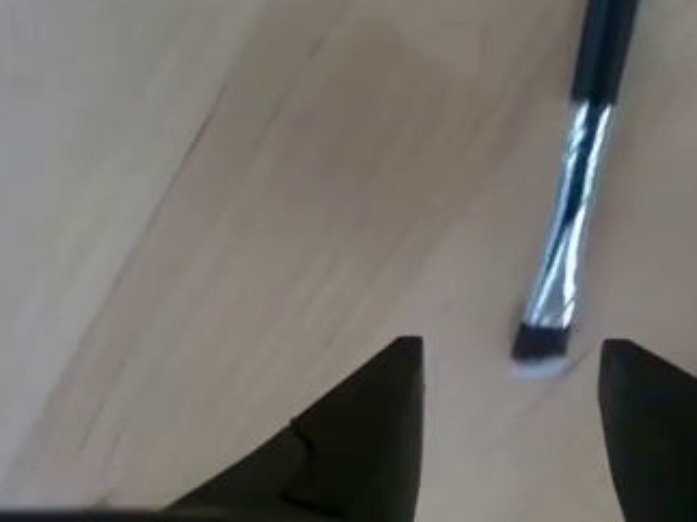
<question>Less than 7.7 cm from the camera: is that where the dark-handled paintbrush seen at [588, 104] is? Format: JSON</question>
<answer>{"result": false}</answer>
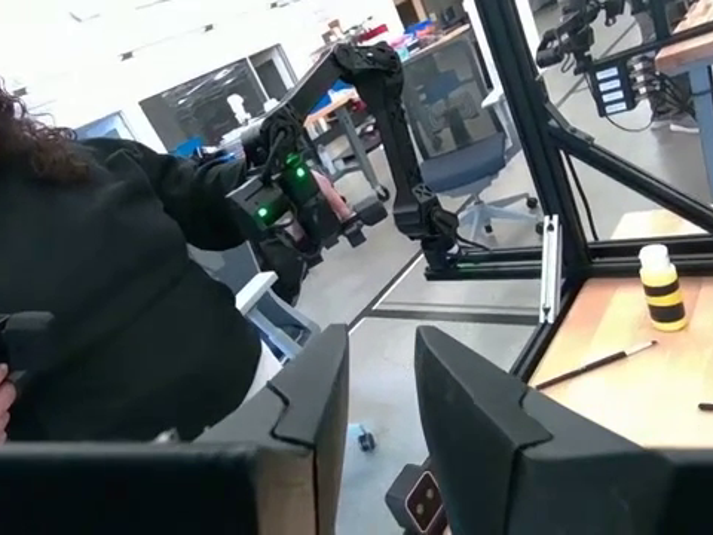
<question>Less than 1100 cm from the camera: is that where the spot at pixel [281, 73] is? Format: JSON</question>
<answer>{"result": true}</answer>
